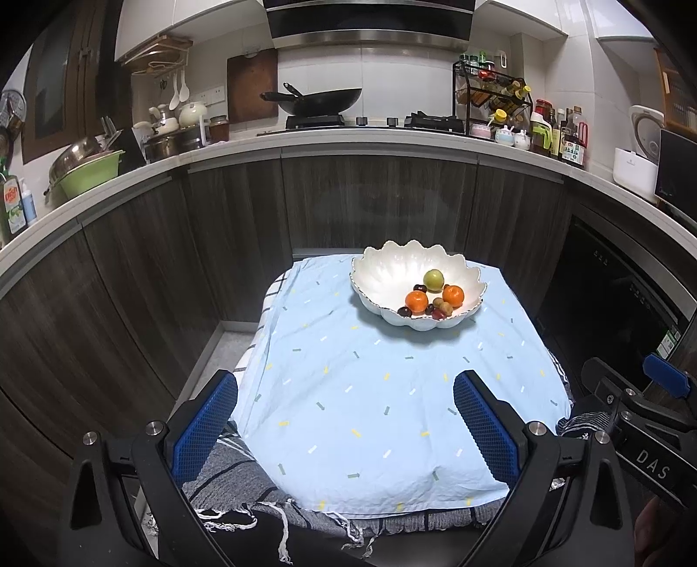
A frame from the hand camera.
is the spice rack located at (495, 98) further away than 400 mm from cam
yes
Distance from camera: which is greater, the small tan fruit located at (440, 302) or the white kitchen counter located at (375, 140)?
the white kitchen counter
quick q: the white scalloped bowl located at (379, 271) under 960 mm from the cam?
yes
